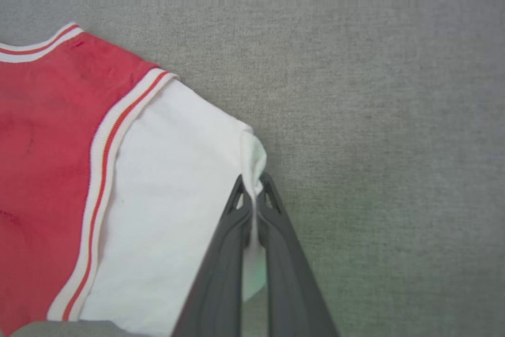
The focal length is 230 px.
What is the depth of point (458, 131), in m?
0.118
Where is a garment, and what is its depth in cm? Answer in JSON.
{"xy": [52, 96], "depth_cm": 15.5}
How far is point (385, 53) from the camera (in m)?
0.131
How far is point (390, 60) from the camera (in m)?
0.130
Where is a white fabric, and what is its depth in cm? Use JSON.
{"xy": [189, 146], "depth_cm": 12.9}
